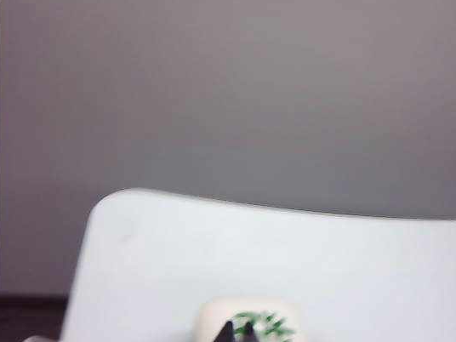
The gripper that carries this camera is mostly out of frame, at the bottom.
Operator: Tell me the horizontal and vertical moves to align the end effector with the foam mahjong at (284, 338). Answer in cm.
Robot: right by 2, down by 16
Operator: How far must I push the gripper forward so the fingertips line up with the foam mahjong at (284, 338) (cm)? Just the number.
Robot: 13
